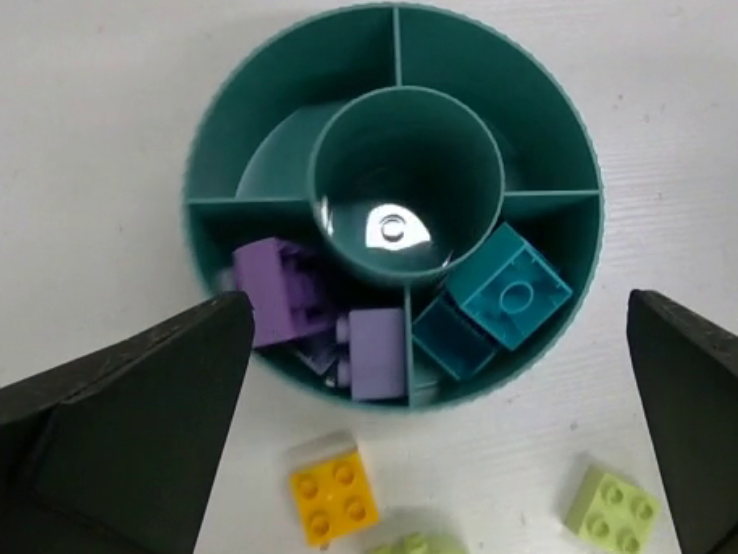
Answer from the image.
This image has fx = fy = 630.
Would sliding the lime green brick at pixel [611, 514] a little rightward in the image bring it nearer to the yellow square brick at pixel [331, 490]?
no

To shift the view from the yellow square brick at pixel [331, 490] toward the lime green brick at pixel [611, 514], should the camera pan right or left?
right

